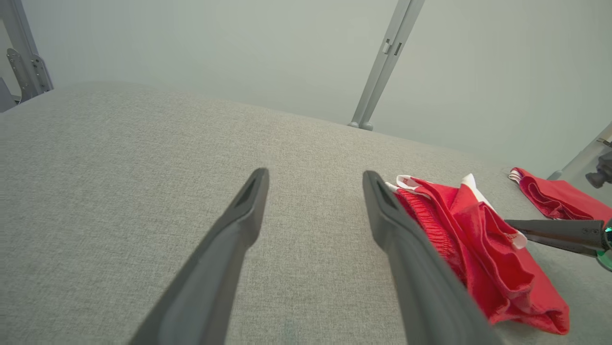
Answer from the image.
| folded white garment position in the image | folded white garment not found |
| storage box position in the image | not visible |
